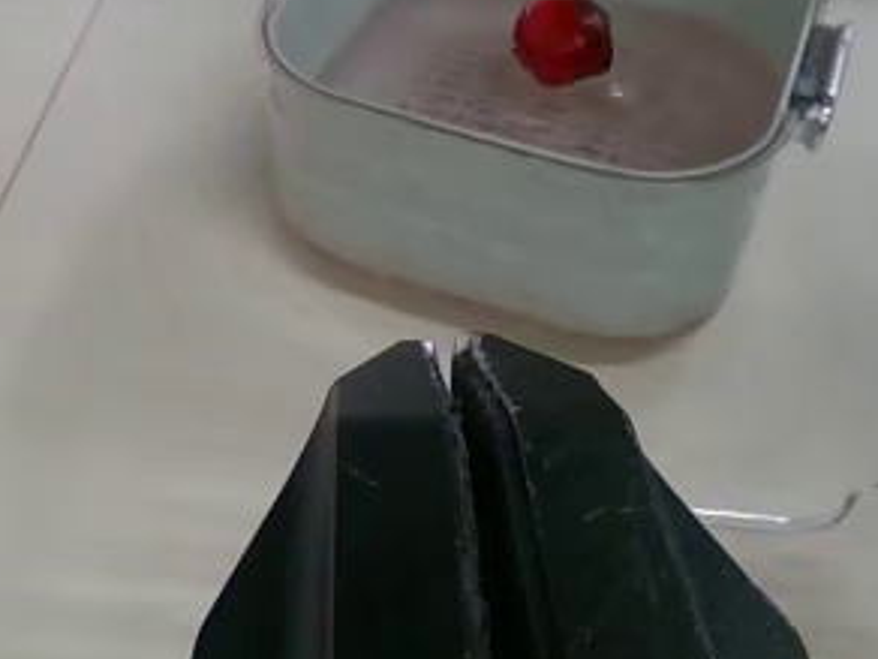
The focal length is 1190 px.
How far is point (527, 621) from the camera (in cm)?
6.3
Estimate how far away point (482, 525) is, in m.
0.071
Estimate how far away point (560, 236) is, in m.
0.305
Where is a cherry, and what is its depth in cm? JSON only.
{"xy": [563, 40], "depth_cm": 36.8}
